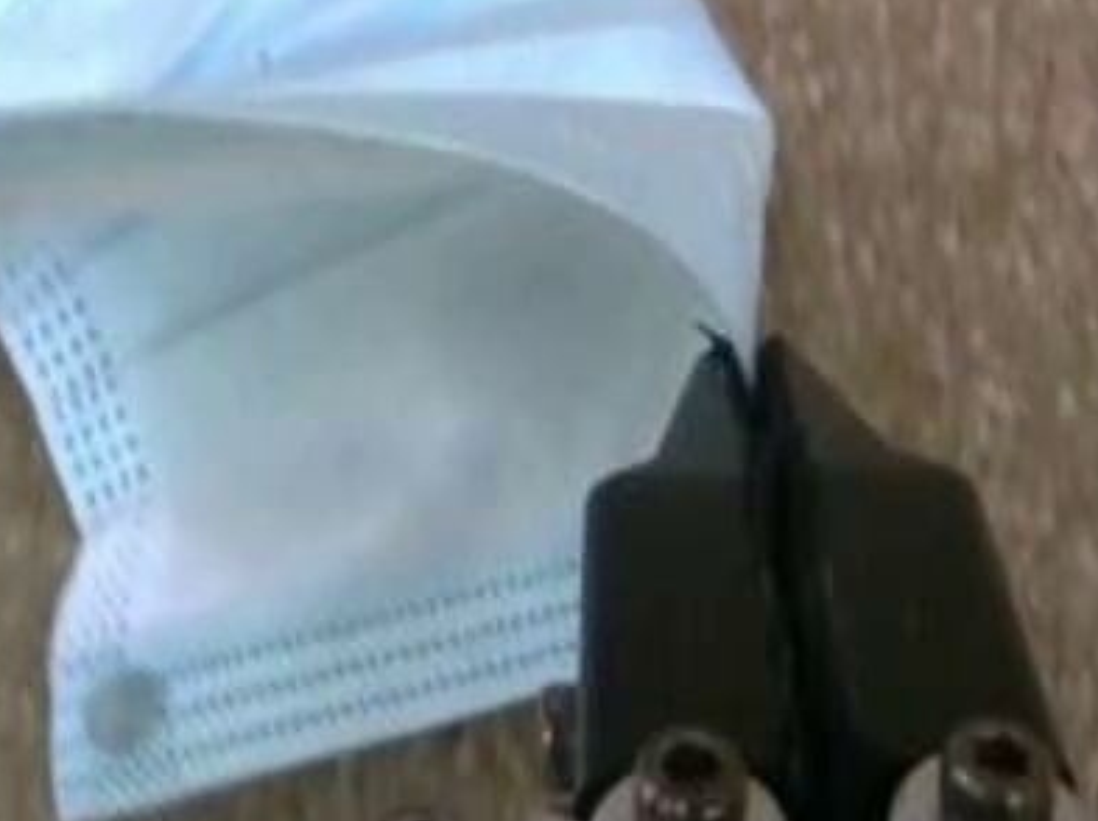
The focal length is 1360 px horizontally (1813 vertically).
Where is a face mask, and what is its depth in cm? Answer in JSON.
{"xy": [319, 124], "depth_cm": 15.6}
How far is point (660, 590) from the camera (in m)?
0.116
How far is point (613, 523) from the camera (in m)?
0.121
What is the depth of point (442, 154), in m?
0.159
